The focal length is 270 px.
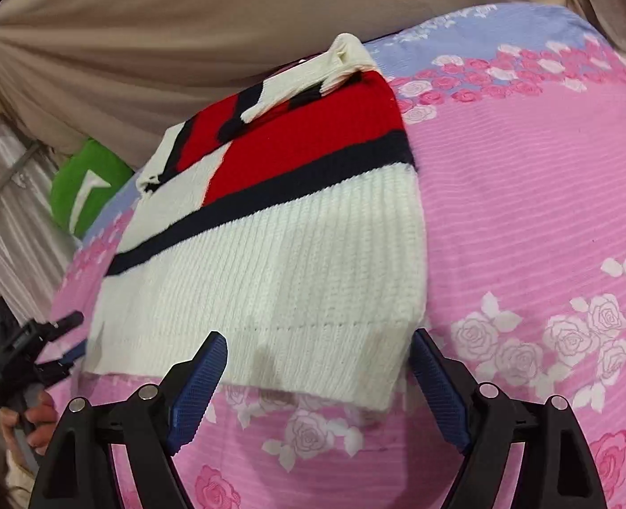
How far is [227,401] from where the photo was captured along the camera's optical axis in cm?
14.3

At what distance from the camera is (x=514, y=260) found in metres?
0.114

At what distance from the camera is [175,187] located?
1.207ft

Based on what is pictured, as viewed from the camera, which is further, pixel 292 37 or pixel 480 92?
pixel 292 37

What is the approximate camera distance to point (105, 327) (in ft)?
0.869

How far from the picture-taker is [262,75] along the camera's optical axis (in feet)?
1.733

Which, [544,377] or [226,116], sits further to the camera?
[226,116]

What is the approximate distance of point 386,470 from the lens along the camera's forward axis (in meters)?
0.089

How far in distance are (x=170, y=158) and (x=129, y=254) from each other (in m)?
0.203

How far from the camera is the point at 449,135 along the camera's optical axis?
187mm

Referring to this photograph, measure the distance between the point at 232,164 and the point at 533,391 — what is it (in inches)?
13.18

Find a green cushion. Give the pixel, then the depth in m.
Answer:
[86, 186], 0.662 m

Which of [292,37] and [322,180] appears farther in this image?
[292,37]

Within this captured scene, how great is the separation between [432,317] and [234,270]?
5.30 inches

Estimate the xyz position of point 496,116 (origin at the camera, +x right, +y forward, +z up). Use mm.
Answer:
(152, 175, 118)

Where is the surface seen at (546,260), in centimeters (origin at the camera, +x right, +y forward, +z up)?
(11.7, 10.4, -0.2)

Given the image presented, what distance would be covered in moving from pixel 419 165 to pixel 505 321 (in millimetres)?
123

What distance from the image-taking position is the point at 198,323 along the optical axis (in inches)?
7.18
